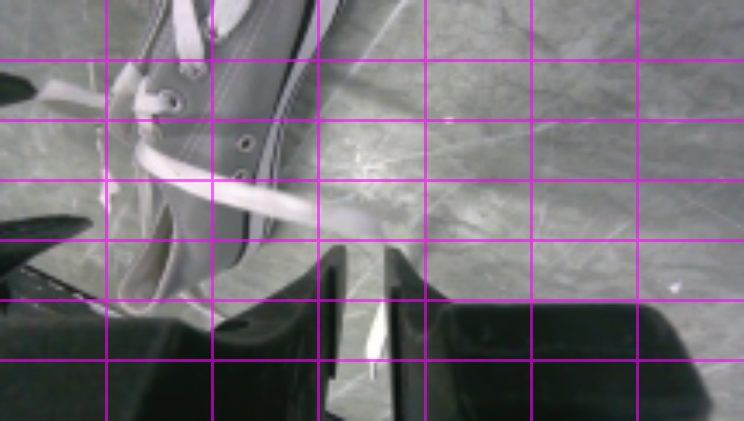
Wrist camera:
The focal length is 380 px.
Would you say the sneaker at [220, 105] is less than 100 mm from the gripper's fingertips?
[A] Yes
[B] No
[A]
